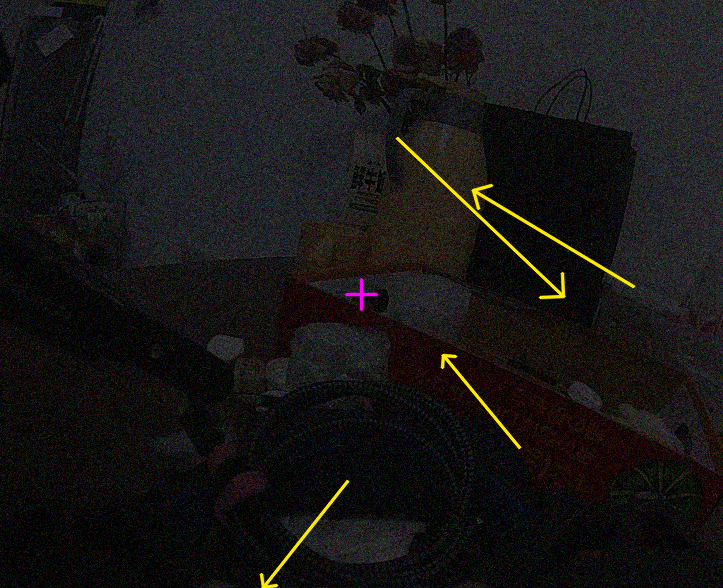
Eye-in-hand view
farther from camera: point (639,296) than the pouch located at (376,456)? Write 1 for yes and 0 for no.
1
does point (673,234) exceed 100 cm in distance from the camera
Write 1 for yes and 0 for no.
0
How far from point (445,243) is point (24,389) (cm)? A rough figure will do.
48
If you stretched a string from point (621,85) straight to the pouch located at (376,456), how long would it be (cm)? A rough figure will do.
72
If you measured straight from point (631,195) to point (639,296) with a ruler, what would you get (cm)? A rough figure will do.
22
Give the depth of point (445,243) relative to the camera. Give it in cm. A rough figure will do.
54
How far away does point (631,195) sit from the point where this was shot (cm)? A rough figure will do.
58
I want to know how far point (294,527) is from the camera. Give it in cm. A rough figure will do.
16
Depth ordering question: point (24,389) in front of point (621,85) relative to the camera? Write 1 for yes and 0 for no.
1
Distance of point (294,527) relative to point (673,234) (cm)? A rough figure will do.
67
